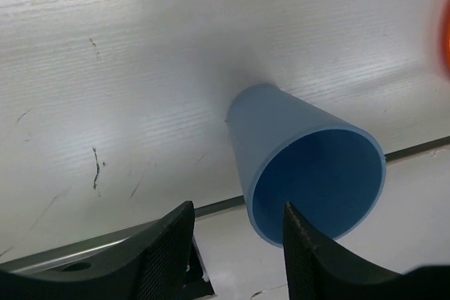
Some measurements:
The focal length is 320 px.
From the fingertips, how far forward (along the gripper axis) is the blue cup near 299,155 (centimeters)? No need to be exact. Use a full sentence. Along the gripper's pointing direction, the blue cup near 299,155 lies ahead of the fingertips by 9 centimeters.
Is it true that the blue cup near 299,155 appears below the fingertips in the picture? No.
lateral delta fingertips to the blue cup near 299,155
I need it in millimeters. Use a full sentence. Centering the tool tip on the blue cup near 299,155 calls for a sideways translation of 46 millimeters right.
